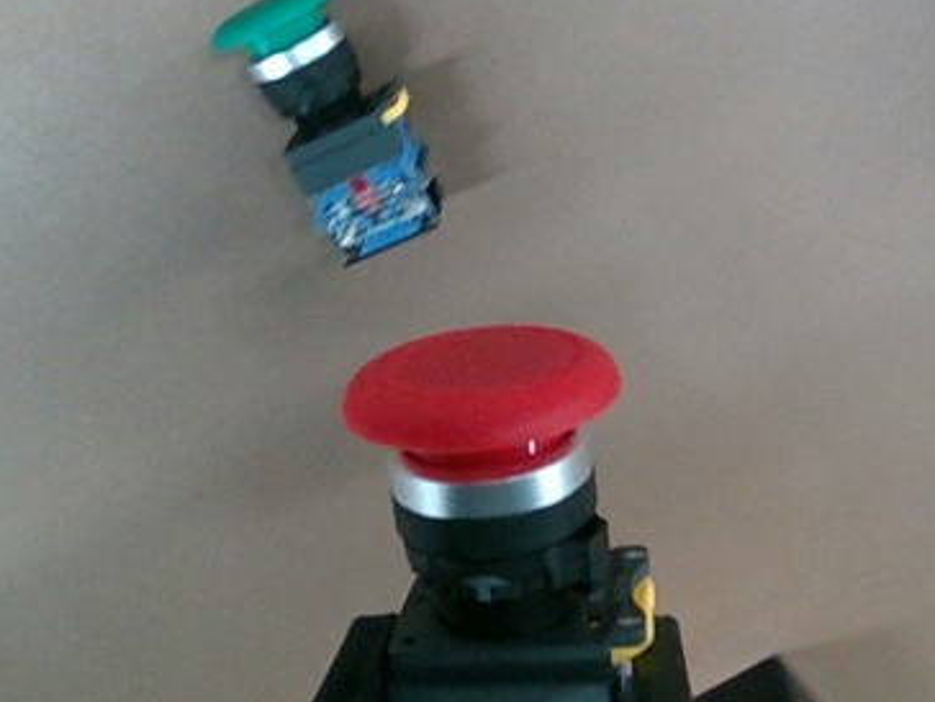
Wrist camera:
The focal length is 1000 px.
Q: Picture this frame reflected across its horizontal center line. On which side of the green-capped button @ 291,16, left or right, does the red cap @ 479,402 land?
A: right
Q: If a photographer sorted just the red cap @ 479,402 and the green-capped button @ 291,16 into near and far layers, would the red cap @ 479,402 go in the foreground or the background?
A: the foreground
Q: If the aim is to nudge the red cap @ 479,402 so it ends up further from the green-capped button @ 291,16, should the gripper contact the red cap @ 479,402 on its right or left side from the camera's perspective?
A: left
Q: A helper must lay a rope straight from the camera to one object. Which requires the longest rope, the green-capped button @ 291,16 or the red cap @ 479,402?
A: the green-capped button
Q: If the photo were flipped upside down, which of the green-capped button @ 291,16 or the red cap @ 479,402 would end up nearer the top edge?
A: the red cap
